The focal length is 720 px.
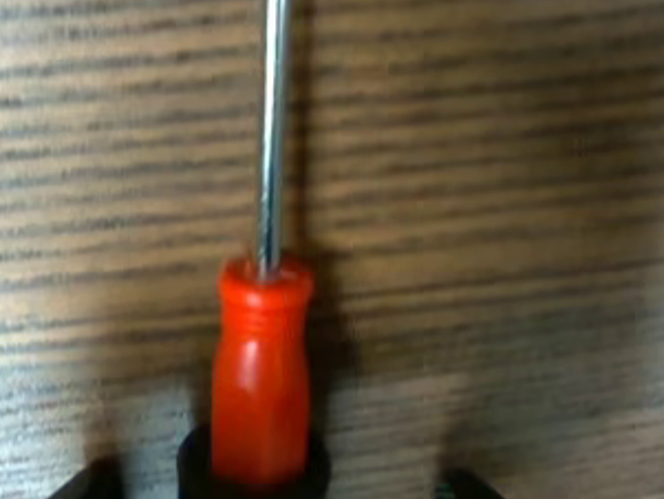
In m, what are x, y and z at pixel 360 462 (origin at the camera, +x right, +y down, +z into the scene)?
(0.004, 0.029, 0.098)

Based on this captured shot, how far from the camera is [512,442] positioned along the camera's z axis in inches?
3.93

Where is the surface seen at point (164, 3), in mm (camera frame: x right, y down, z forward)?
(-17, -25, 71)

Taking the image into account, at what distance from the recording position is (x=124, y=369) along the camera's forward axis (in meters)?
0.087

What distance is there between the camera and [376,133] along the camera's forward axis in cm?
7.9

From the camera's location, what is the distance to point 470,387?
9.5 centimetres

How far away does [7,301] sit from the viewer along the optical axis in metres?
0.082

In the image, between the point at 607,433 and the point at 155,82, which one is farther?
the point at 607,433

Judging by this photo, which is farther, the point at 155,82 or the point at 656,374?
the point at 656,374

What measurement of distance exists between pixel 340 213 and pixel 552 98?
0.086ft

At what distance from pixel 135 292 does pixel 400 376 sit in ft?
0.115

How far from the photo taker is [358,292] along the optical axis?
0.087m

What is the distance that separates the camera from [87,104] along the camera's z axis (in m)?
0.074

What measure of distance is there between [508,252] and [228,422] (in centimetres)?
3.9

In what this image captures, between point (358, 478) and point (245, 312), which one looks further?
point (358, 478)

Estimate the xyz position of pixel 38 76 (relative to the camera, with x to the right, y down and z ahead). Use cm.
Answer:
(-3.0, -1.8, 7.2)

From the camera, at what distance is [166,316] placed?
0.279ft

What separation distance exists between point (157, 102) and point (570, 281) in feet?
0.176

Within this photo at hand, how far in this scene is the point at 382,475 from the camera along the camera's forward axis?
0.100 meters

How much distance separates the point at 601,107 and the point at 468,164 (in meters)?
0.016
